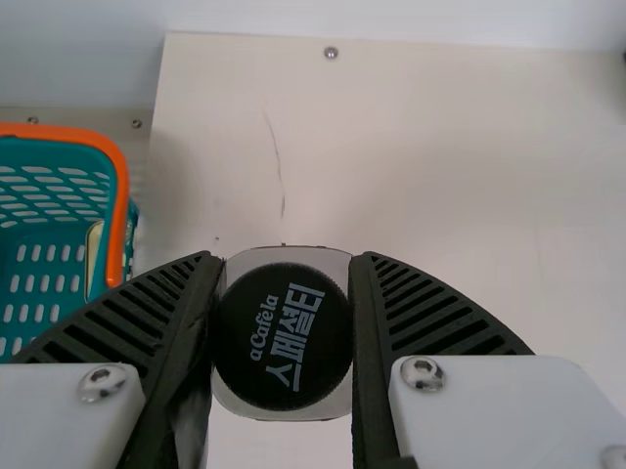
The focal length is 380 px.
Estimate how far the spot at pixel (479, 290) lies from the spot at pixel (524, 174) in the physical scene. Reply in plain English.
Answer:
Straight-line distance, the spot at pixel (524, 174) to the spot at pixel (479, 290): 0.126 m.
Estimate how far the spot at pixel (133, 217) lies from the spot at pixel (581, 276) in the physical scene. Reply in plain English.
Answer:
Straight-line distance, the spot at pixel (581, 276) to the spot at pixel (133, 217): 0.403 m.
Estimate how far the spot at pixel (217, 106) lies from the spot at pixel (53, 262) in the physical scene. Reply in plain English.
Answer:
Straight-line distance, the spot at pixel (53, 262) to the spot at pixel (217, 106): 0.287 m.
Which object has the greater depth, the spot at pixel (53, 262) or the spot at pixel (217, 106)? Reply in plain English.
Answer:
Comparing how far the spot at pixel (53, 262) and the spot at pixel (217, 106) are from the camera, the farther is the spot at pixel (53, 262).
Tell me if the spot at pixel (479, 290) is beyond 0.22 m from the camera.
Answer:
Yes.
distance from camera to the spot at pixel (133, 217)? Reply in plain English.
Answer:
In this image, the depth of the spot at pixel (133, 217) is roughly 0.332 m.
